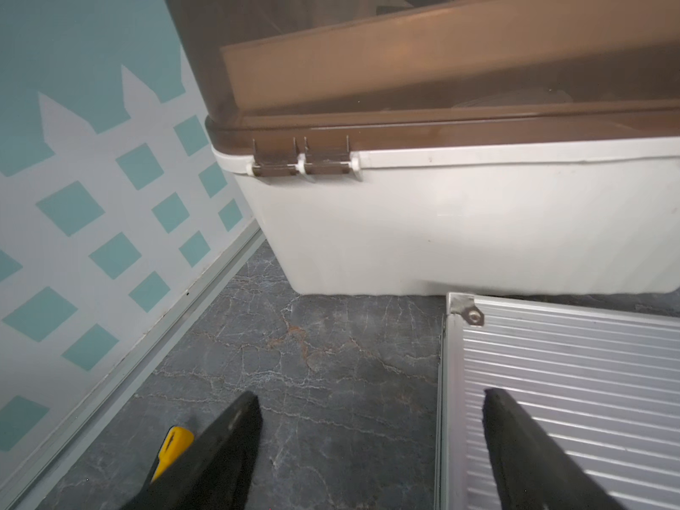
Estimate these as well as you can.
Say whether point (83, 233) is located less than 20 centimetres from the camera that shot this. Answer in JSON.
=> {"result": false}
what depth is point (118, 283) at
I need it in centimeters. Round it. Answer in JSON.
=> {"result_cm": 28}
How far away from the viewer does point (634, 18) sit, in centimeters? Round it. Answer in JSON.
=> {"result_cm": 9}
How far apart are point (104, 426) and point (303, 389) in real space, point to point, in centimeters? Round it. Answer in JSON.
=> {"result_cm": 14}
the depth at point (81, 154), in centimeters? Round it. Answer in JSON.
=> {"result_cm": 24}
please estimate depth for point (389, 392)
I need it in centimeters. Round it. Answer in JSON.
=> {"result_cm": 19}
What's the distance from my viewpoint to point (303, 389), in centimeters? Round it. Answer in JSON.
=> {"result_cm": 20}
